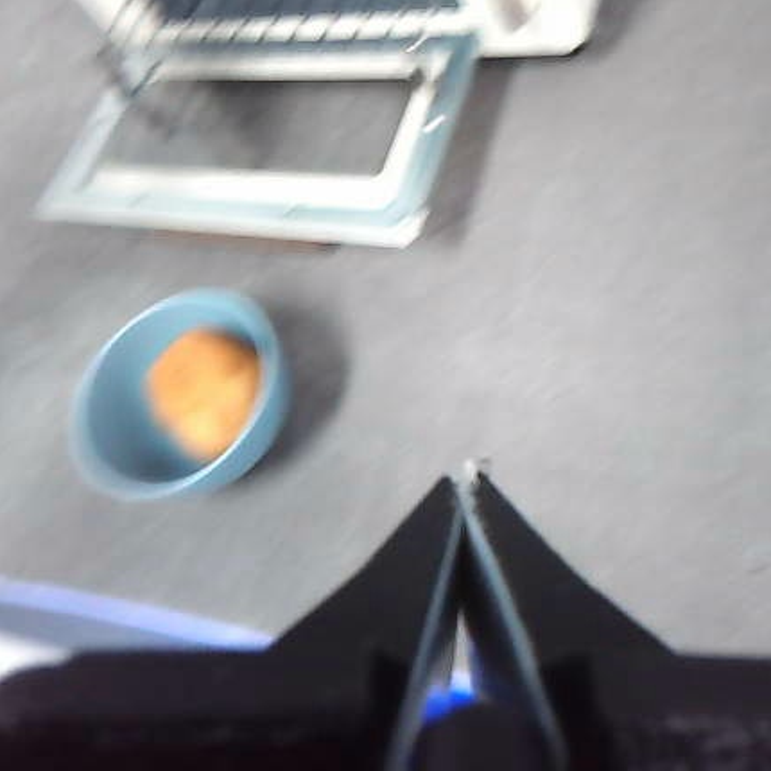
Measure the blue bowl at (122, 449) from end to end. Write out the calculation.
Actual size ≈ 12.4 cm
Edge pixels: (71, 433), (284, 362)
Size in the image = sqrt((284 - 71)^2 + (433 - 362)^2) = 225 px
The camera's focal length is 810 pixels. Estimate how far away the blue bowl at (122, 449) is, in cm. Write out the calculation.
Distance = focal length * actual size / size in the image = 810 * 12.4 / 225 = 44.6 cm
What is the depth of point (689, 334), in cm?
43.0
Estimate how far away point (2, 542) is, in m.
0.500
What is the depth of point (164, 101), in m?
0.649
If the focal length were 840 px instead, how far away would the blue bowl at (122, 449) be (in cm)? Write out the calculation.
Distance = focal length * actual size / size in the image = 840 * 12.4 / 225 = 46.3 cm
